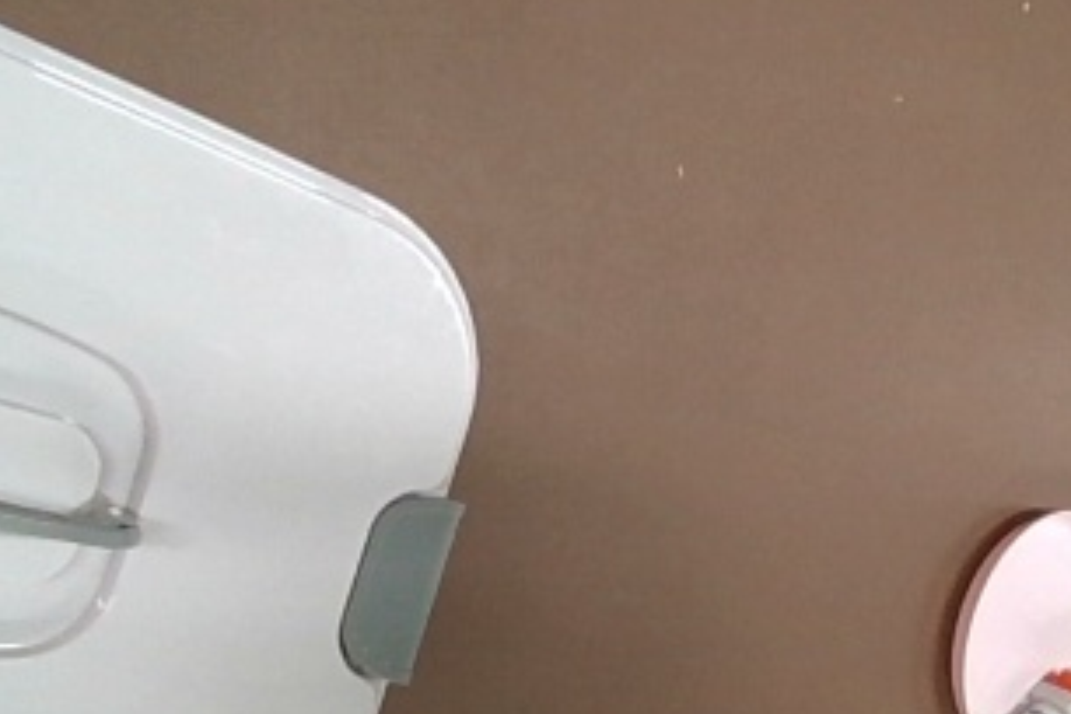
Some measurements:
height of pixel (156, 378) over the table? 15.0 centimetres
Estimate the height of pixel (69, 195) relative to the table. 14.9 centimetres
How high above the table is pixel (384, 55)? 0.0 centimetres
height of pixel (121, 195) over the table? 14.8 centimetres
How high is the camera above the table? 55.9 centimetres
